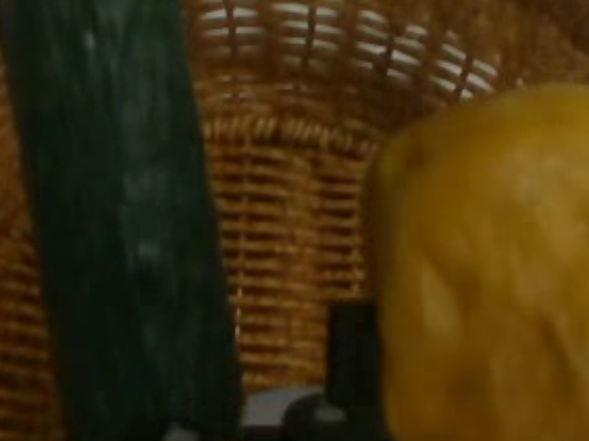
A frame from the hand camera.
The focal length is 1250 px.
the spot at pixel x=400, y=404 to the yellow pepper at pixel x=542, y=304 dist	2.1 cm.
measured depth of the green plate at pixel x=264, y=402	Not in the image.
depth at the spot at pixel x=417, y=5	29.4 cm.
